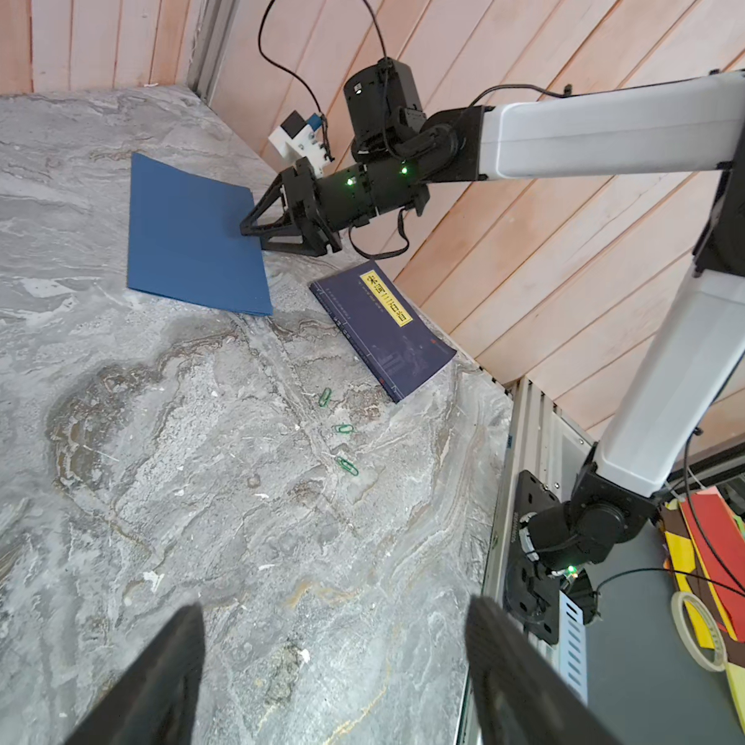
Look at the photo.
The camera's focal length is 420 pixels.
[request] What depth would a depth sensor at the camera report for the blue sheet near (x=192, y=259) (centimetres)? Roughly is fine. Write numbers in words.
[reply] Forty-six centimetres.
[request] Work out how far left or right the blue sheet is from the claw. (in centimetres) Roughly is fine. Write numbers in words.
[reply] Left sixteen centimetres.
